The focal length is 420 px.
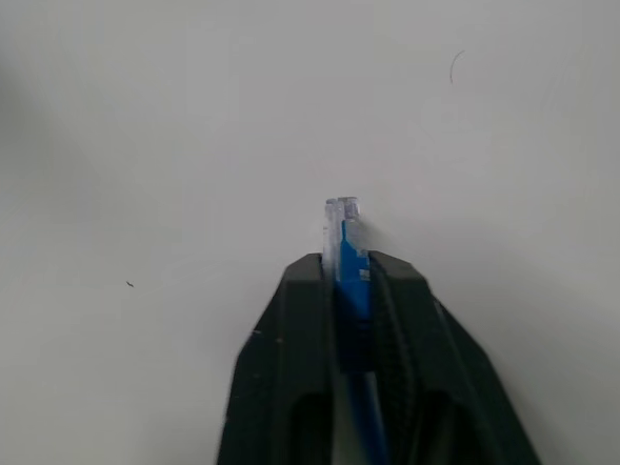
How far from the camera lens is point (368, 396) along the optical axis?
0.271ft

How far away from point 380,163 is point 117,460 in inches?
3.85

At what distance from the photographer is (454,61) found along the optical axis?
0.451ft

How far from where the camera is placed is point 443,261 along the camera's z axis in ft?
0.352

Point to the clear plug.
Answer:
(340, 218)

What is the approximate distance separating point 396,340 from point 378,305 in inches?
0.48

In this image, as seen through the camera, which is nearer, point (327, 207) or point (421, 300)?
point (421, 300)

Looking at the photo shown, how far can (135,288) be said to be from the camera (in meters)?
0.106

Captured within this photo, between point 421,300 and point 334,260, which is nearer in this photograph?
point 421,300

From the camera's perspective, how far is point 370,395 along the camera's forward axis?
0.082m

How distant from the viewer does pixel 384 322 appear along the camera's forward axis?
7.4 centimetres

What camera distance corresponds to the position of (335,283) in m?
0.090

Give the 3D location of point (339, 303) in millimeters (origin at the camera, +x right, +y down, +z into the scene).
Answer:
(6, 15, 88)

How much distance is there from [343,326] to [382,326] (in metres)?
0.013

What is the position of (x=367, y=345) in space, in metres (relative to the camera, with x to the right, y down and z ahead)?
(0.012, 0.023, 0.084)

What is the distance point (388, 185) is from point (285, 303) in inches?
2.35

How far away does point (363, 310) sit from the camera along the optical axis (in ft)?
0.283

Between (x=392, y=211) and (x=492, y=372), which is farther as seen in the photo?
(x=392, y=211)
